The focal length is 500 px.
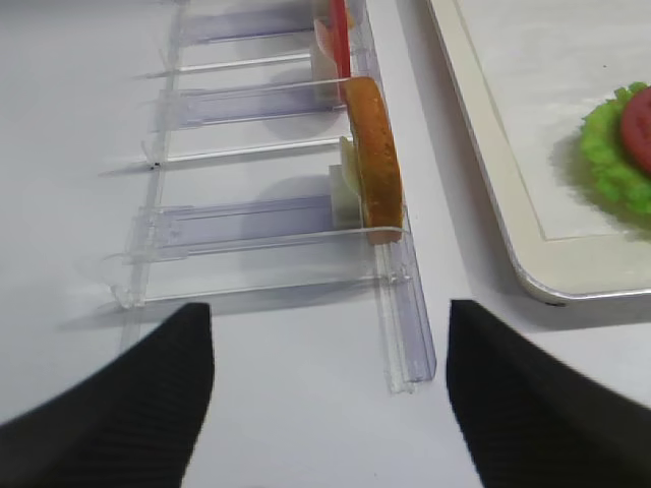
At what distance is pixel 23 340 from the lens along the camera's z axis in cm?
30.9

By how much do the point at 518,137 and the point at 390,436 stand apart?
230 millimetres

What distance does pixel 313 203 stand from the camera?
0.351 meters

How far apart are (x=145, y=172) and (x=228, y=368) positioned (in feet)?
0.567

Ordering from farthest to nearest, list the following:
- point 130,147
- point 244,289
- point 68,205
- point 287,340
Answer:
point 130,147 > point 68,205 > point 244,289 > point 287,340

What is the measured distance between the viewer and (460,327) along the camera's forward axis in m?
0.108

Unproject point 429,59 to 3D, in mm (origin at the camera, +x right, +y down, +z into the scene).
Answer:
(89, -139, 431)

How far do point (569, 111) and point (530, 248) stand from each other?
130 millimetres

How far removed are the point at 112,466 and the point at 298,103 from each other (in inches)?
14.49

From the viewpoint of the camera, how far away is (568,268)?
12.03 inches

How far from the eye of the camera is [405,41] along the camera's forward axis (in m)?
0.448

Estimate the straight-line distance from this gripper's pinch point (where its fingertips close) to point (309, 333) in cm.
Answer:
18.0

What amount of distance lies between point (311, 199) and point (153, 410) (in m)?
0.274

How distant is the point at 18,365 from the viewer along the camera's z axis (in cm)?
30.0

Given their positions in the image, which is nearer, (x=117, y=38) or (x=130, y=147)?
(x=130, y=147)

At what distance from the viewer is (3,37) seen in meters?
0.500

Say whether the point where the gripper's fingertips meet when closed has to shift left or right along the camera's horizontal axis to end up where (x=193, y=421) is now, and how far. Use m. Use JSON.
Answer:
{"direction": "left", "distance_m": 0.029}

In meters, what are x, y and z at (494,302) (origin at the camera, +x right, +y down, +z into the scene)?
(0.100, 0.049, 0.299)

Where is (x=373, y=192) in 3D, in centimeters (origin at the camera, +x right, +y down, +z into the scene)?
(2.4, -1.5, 25.8)

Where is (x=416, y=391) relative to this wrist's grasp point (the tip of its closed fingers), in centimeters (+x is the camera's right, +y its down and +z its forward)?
(4.8, 6.5, 15.2)

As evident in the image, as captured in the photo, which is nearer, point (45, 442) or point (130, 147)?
point (45, 442)

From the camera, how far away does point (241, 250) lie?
33.4 centimetres

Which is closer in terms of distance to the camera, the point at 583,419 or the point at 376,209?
the point at 583,419

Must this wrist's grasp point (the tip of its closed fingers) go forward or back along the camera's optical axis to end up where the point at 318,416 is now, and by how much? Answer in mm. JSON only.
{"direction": "forward", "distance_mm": 149}

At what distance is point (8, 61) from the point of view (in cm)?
47.6

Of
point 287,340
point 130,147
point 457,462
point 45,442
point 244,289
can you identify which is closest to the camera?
point 45,442

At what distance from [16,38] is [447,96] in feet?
1.385
